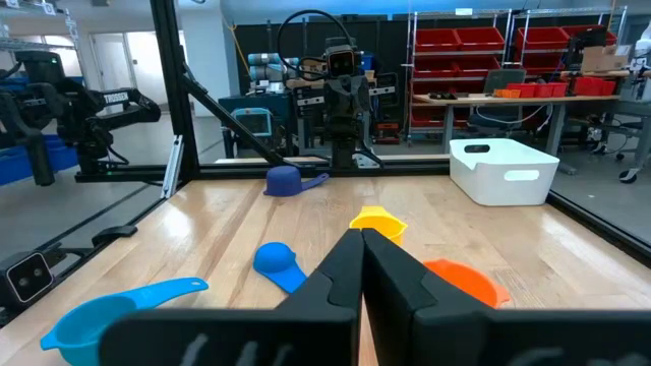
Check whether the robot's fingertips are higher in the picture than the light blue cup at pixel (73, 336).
yes
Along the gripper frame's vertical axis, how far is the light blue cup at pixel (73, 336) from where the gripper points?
down: 167 mm
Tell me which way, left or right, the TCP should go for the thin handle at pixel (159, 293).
left
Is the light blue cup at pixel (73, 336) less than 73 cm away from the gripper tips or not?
yes
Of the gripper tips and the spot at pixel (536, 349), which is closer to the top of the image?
the gripper tips
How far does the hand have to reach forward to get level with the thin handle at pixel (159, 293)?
about 172 mm
